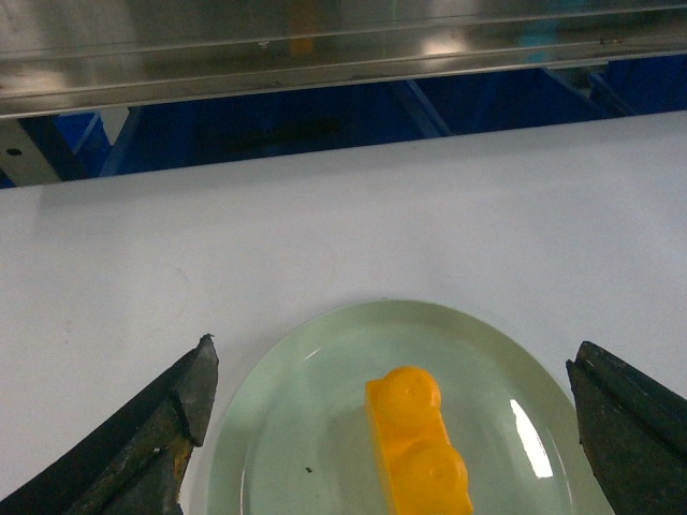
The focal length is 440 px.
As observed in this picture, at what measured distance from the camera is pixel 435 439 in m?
0.172

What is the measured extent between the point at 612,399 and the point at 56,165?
1.691ft

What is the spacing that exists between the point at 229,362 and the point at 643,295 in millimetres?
269

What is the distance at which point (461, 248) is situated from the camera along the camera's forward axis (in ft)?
1.005

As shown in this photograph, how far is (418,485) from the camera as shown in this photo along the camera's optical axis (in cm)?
16.0

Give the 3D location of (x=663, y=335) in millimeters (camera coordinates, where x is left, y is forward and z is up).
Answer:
(-195, 266, -42)

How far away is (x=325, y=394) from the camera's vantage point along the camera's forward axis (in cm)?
23.2

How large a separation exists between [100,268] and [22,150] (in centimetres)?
22.5

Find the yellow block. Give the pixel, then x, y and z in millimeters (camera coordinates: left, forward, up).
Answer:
(419, 456), at (-26, 166, -73)

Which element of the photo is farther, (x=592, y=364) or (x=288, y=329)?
(x=288, y=329)

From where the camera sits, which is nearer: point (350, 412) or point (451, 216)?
point (350, 412)

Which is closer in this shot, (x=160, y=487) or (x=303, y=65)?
(x=160, y=487)

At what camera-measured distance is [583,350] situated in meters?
0.099

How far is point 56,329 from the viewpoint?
0.263m

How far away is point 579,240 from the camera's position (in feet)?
1.027

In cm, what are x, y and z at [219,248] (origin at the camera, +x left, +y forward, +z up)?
(9.2, 30.2, 1.4)

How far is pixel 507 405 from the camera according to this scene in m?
0.230

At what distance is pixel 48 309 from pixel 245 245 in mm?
129
